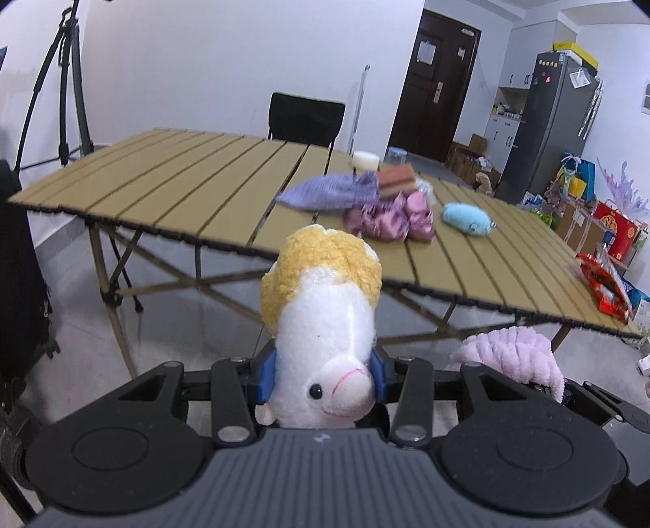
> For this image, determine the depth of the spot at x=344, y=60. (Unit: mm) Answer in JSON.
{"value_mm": 1543}
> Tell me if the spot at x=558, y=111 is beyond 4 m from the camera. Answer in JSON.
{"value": false}
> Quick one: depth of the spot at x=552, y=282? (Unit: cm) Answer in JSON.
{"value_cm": 40.1}
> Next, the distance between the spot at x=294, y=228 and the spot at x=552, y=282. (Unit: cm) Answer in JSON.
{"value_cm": 42.5}
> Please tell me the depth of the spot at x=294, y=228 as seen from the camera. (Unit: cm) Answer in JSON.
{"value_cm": 35.7}
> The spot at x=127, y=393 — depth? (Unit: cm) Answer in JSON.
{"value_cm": 7.0}
